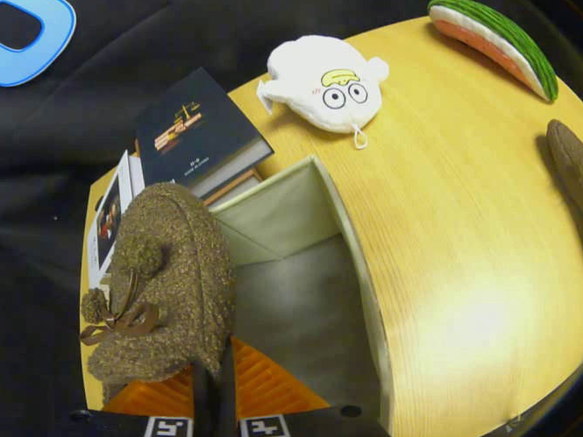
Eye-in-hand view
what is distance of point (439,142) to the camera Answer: around 347 millimetres
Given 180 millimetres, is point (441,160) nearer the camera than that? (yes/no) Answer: no
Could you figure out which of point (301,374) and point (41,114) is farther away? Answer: point (41,114)
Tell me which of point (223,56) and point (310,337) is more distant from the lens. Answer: point (223,56)
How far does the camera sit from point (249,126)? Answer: around 310 millimetres
